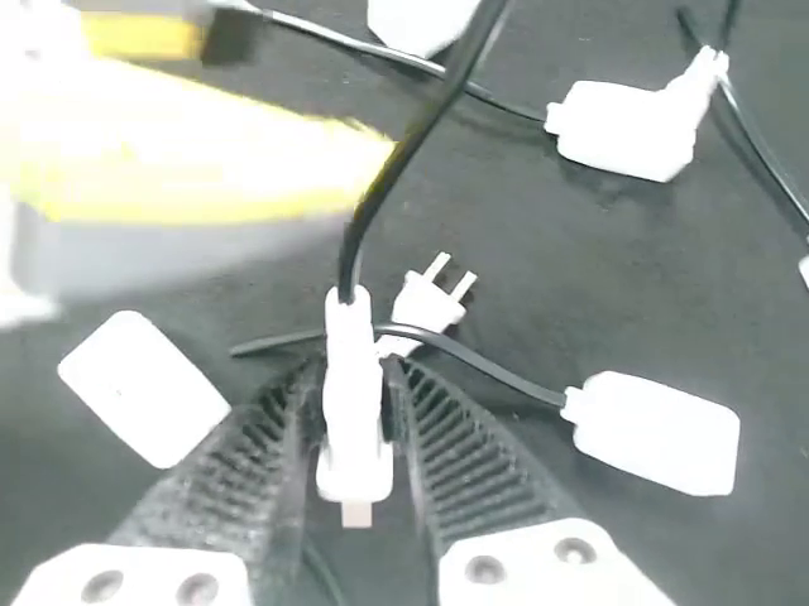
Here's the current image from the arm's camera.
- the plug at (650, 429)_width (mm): 31
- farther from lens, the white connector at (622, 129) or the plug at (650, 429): white connector
